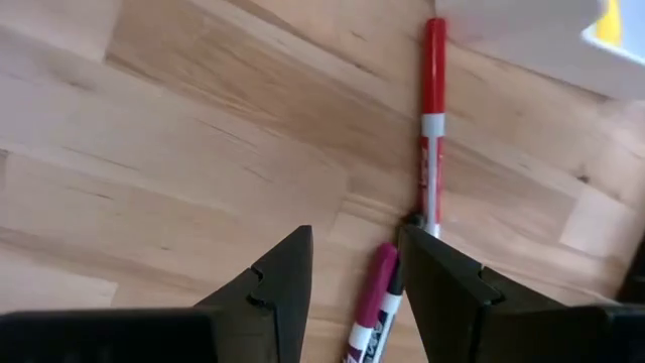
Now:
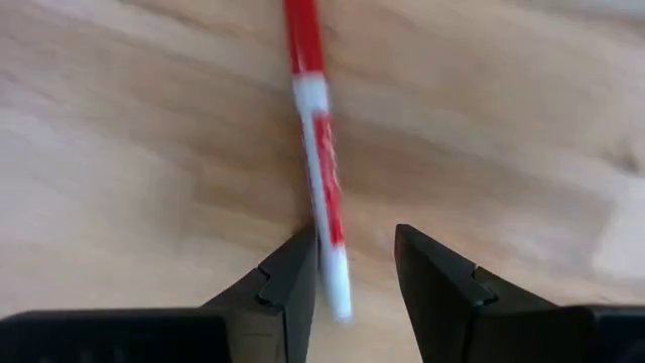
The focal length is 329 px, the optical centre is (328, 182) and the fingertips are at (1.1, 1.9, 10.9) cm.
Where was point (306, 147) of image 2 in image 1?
[429, 160]
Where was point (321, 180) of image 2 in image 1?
[435, 180]
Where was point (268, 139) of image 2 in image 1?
[399, 151]
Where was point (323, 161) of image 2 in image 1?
[438, 169]
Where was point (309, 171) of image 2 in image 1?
[428, 175]
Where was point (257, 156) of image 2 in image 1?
[390, 162]
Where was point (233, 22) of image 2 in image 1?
[389, 73]
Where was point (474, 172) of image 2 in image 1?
[504, 177]
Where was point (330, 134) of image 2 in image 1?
[443, 152]
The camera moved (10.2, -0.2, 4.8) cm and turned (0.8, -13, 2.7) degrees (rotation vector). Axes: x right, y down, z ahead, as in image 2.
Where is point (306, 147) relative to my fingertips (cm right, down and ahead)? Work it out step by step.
Match in image 1: (429, 160)
Lens distortion: small
Without the rotation = (429, 160) rotated by (-0.8, 13, -2.7) degrees = (517, 155)
Parallax in x = 517 − 306 = 211 px
Pixels from centre = 517 − 328 = 189 px
Depth = (focal length × move right − pixels from centre × move ahead) / parallax = (329 × 10.2 − 189 × 4.8) / 211 = (3355.8 − 907.2) / 211 = 2448.6 / 211 = 11.6 cm
Right of the camera = (x − centre x) × depth / focal length = (306 − 328) × 11.6 / 329 = -0.8 cm
Down from the camera = (y − centre y) × depth / focal length = (147 − 182) × 11.6 / 329 = -1.2 cm
Offset = (right, down, depth) − fingertips = (-0.8, -1.2, 11.6) − (1.1, 1.9, 10.9) = (-1.9, -3.1, 0.7) cm
If I closed now, would that point be between the fingertips? no
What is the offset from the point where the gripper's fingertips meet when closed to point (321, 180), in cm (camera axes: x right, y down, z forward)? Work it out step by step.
Match in image 1: (435, 180)
Lens distortion: small
Without the rotation = (435, 180) rotated by (-0.8, 13, -2.7) degrees = (526, 177)
Parallax in x = 526 − 321 = 205 px
Pixels from centre = 526 − 328 = 198 px
Depth = (focal length × move right − pixels from centre × move ahead) / parallax = (329 × 10.2 − 198 × 4.8) / 205 = (3355.8 − 950.4) / 205 = 2405.4 / 205 = 11.7 cm
Right of the camera = (x − centre x) × depth / focal length = (321 − 328) × 11.7 / 329 = -0.2 cm
Down from the camera = (y − centre y) × depth / focal length = (180 − 182) × 11.7 / 329 = -0.1 cm
Offset = (right, down, depth) − fingertips = (-0.2, -0.1, 11.7) − (1.1, 1.9, 10.9) = (-1.3, -2.0, 0.8) cm
If I closed now, would that point be between the fingertips? maybe
